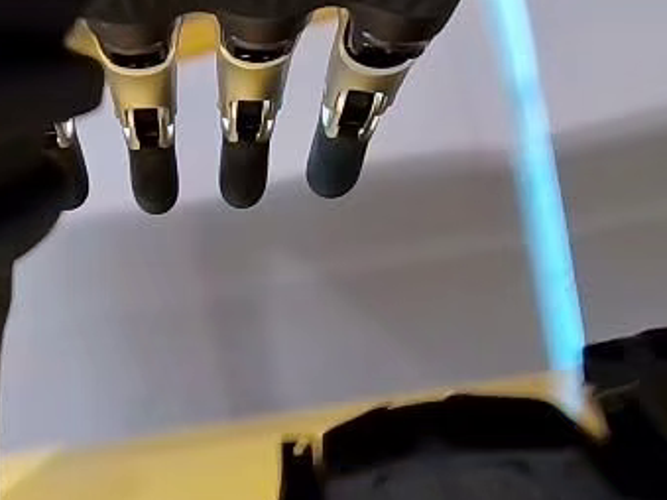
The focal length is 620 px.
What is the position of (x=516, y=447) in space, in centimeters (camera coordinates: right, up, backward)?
(7.6, -8.5, -27.6)

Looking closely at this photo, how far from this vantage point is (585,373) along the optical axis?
34.0 centimetres

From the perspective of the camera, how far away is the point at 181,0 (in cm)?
8.6

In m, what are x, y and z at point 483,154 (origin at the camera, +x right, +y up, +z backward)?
(0.164, 0.105, -0.762)

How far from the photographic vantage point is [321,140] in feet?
0.578

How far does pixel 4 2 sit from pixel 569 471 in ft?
0.867

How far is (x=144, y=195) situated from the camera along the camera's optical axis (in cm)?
19.4

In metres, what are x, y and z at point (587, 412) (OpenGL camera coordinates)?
(0.110, -0.073, -0.294)

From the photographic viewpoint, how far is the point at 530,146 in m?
0.770

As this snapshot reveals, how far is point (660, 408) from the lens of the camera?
1.022 feet

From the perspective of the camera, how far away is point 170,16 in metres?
0.094

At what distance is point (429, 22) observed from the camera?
11.2 centimetres

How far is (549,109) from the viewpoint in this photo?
77.7 centimetres
